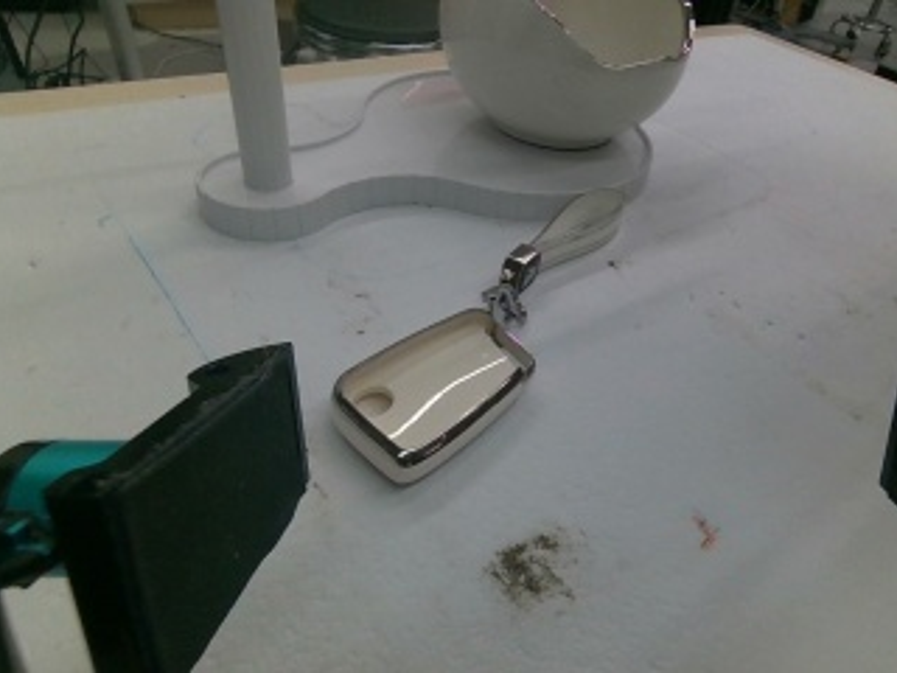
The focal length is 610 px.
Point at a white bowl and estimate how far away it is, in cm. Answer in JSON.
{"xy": [567, 65], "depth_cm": 28.4}
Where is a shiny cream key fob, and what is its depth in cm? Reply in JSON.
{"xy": [435, 385], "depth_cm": 19.9}
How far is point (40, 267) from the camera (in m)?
0.229
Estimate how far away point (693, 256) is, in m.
0.303
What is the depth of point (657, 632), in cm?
16.0
